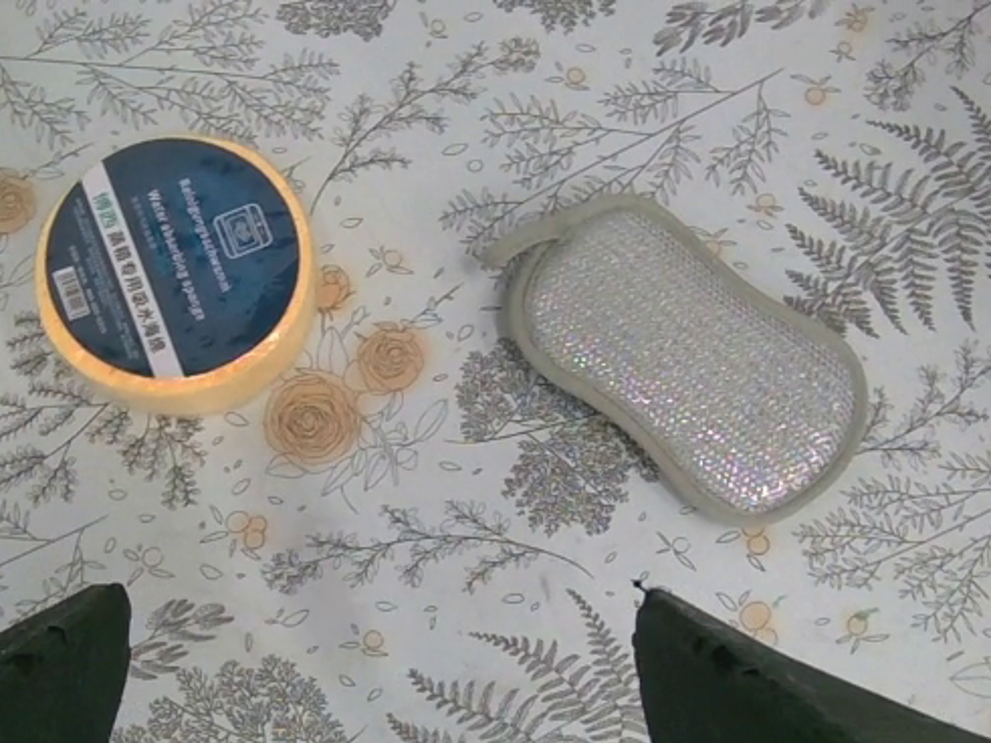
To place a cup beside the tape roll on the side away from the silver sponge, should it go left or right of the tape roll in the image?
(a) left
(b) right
a
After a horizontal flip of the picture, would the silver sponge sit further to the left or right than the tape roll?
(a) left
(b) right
a
